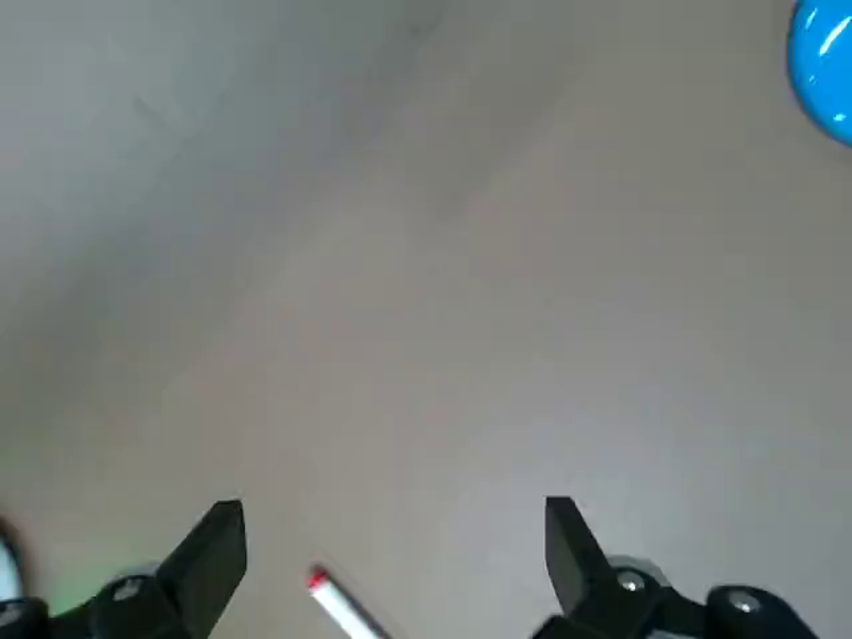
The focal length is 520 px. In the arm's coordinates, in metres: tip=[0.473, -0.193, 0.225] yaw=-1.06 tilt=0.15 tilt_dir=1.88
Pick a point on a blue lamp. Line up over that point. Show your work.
Blue lamp: at (820, 27)
Spot straight below the gripper: (462, 370)
Gap right in the image ~ 0.217 m
Gap up in the image ~ 0.214 m
Image right, in the arm's axes = (cos(yaw), sin(yaw)) = (cos(-1.06), sin(-1.06)) = (0.489, -0.872)
Image up, in the arm's axes = (-sin(yaw), cos(yaw)) = (0.872, 0.489)
Move = gap right * image right + gap up * image up = 0.217 * (0.489, -0.872) + 0.214 * (0.872, 0.489) = (0.293, -0.085) m
Target = tip + move = (0.473, -0.193) + (0.293, -0.085) = (0.766, -0.278) m
Distance to move = sqrt(0.293**2 + (-0.085)**2) = 0.305 m
Already lined up (within 0.02 m)? 0.305 >= 0.02, so no
